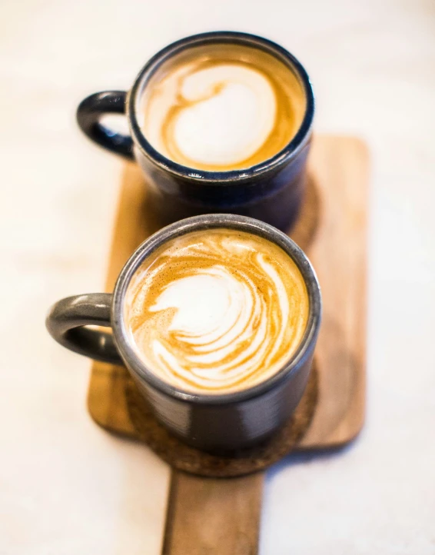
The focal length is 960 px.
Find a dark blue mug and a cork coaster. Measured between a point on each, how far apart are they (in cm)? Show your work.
Dark blue mug: at (201, 186), depth ≈ 43.9 cm
Cork coaster: at (218, 461), depth ≈ 44.3 cm
Gap across the image ≈ 12.7 cm
Depth gap = 44.3 - 43.9 = 0.4 cm
Straight-line distance = √(gap across the image² + depth gap²) = √(12.7² + 0.4²) = 12.7 cm
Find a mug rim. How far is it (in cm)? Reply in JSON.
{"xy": [210, 224], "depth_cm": 42.8}
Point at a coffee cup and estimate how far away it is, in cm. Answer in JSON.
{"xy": [206, 327], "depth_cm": 41.2}
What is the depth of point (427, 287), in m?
0.508
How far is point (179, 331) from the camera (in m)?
0.413
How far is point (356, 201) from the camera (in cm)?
50.9
